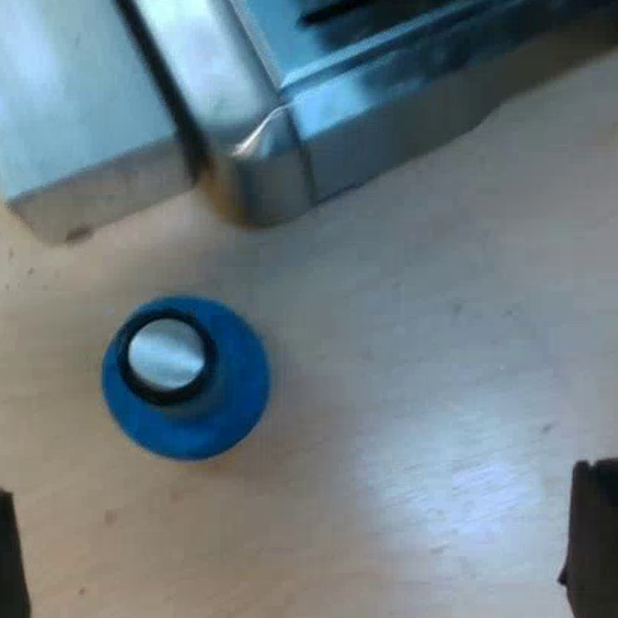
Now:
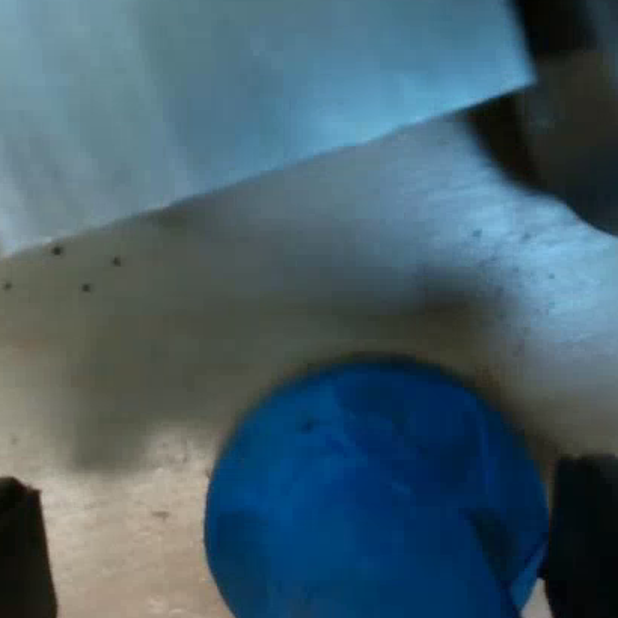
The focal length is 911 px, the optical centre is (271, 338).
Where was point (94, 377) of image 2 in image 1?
[46, 330]
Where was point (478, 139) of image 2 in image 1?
[212, 207]
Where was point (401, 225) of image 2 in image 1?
[184, 246]
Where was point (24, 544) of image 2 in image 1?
on the gripper
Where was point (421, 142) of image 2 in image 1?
[188, 211]
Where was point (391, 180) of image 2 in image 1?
[176, 227]
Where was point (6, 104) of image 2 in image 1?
[5, 152]
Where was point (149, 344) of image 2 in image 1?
[72, 312]
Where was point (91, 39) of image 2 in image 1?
[32, 131]
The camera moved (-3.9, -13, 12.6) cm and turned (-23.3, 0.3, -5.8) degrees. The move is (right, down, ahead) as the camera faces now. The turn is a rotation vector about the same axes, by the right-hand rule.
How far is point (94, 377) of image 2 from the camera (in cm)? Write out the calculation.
Same point in image 1: (46, 330)
Lens distortion: small
Without the rotation = (46, 330) rotated by (23.3, -0.3, 5.8) degrees = (41, -90)
Disparity in y = -90 - 377 = -467 px
Pixels from centre = -90 - 338 = -428 px
Depth = (focal length * move down - pixels from centre * move ahead) / disparity = (911 * (-13) - (-428) * 12.6) / (-467) = (-11843 - (-5392.8)) / (-467) = -6450.2 / (-467) = 13.8 cm
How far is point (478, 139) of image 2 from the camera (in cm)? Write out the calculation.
Same point in image 1: (212, 207)
Lens distortion: small
Without the rotation = (212, 207) rotated by (23.3, -0.3, 5.8) degrees = (234, -226)
Disparity in y = -226 - 139 = -365 px
Pixels from centre = -226 - 338 = -564 px
Depth = (focal length * move down - pixels from centre * move ahead) / disparity = (911 * (-13) - (-564) * 12.6) / (-365) = (-11843 - (-7106.4)) / (-365) = -4736.6 / (-365) = 13.0 cm
